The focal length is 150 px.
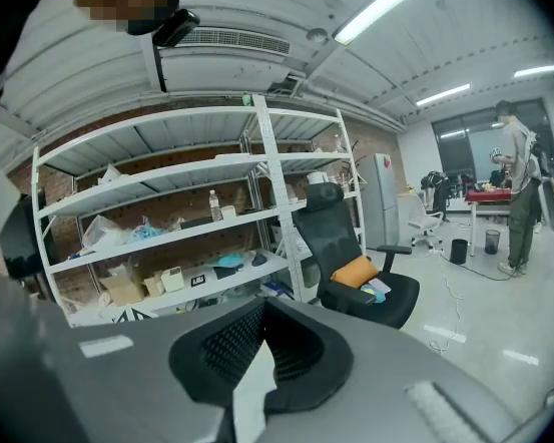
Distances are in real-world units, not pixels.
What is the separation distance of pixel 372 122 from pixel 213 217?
3.811 metres

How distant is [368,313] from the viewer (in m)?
0.614

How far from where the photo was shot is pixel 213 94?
1.341m

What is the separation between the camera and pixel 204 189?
4.854 ft

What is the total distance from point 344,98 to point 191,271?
302.8 centimetres

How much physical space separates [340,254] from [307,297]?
23.93 inches

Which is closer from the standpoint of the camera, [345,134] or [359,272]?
[359,272]

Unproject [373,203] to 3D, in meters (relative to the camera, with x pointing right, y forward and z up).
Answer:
(1.467, 2.115, 0.270)

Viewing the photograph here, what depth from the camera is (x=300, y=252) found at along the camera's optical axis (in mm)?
1270

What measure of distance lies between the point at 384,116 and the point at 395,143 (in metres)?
1.407

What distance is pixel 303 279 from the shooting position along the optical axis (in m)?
1.248

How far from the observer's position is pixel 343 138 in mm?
1498

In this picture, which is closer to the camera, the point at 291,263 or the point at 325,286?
the point at 325,286

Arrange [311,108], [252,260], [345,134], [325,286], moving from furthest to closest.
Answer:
1. [311,108]
2. [345,134]
3. [252,260]
4. [325,286]

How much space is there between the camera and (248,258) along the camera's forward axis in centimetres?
138.2

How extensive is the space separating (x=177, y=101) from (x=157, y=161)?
2.615 feet

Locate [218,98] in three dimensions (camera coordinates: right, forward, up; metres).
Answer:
(-0.684, 1.478, 1.508)

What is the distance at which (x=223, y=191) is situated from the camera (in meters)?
1.571

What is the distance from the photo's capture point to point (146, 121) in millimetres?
705

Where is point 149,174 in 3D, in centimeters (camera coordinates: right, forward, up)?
(-78.1, 73.8, 29.5)

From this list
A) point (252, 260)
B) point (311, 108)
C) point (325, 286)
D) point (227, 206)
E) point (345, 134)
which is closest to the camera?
point (325, 286)

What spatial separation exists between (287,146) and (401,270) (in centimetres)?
215.1

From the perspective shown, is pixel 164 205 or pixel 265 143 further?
pixel 164 205
